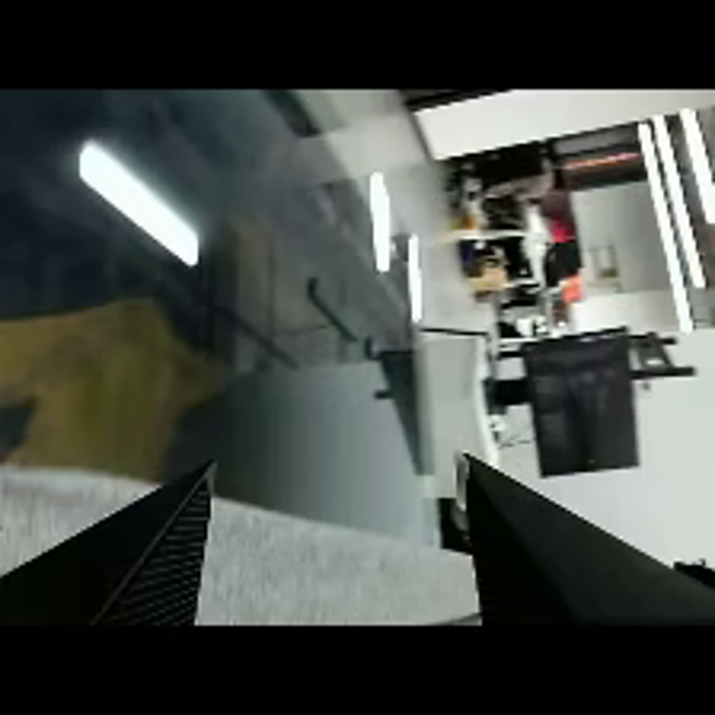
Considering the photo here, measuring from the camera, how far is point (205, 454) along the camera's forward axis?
58.8cm
